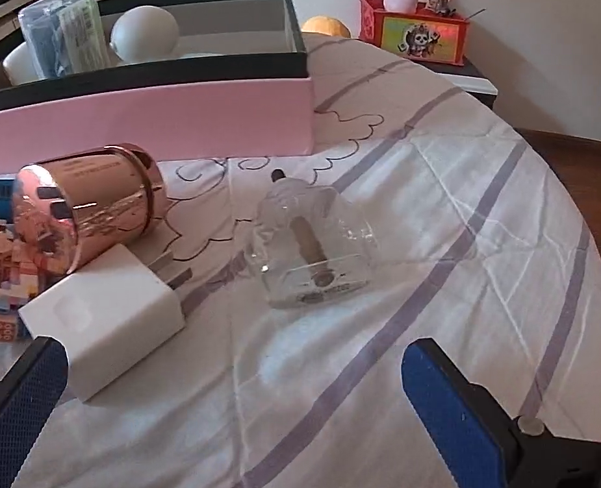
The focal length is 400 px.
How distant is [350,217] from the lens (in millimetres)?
176

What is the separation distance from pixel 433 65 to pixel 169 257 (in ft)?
3.905

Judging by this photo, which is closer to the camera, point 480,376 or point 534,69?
point 480,376

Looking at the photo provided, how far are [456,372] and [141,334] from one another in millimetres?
96

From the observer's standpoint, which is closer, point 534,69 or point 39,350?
point 39,350

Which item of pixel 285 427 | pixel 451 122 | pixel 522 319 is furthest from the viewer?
pixel 451 122

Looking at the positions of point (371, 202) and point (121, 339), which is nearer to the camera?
point (121, 339)

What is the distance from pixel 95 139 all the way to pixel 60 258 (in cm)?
9.2

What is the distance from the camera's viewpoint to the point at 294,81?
18.4 cm

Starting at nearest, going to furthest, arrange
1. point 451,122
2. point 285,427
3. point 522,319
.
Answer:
point 285,427, point 522,319, point 451,122

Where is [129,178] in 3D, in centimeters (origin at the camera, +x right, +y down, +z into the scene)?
(-6.7, -2.6, 14.6)

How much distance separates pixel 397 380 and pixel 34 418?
10.7cm

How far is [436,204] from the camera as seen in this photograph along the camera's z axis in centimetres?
18.6

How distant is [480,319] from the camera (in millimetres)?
141

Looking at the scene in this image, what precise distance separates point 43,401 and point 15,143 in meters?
0.185

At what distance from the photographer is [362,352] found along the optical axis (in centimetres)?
13.2

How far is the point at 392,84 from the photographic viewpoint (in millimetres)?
277

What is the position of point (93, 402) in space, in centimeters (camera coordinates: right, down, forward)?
(-6.7, 5.4, 11.4)

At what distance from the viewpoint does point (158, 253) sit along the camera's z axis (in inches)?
6.38

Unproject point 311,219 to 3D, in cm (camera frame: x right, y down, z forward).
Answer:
(0.5, -1.0, 17.1)

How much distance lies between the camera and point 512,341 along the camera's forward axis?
13.4cm

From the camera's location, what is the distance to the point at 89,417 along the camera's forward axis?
110 mm

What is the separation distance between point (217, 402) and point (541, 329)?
12.5 cm
